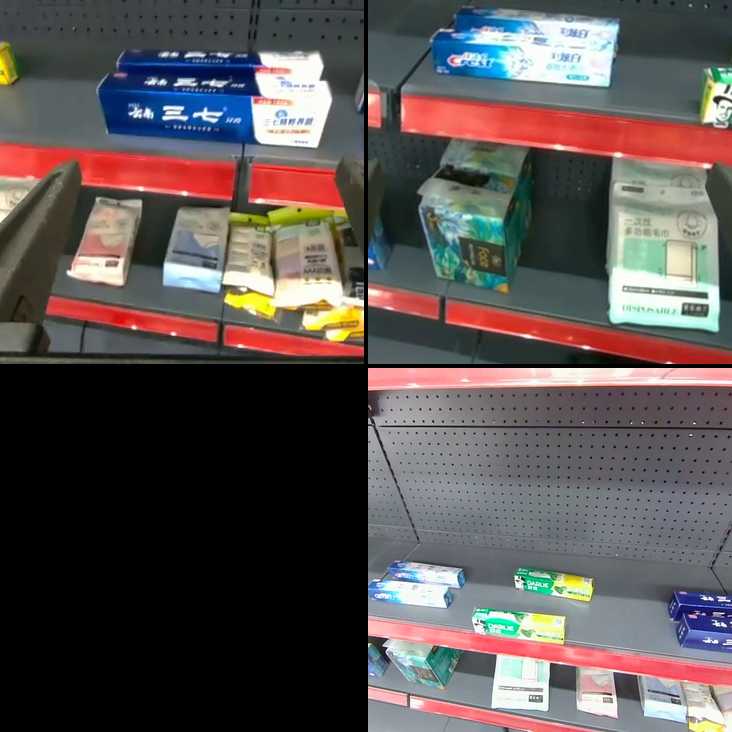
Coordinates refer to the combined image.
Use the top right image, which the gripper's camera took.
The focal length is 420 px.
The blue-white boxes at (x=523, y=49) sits 44.9cm from the camera.
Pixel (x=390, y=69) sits 46.6cm from the camera.
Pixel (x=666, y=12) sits 63.8cm from the camera.
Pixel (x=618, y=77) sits 48.6cm from the camera.
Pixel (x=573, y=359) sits 97.8cm from the camera.
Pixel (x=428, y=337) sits 98.8cm from the camera.
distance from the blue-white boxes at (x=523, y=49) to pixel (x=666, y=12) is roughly 29.4cm
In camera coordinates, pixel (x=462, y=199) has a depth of 60.6cm.
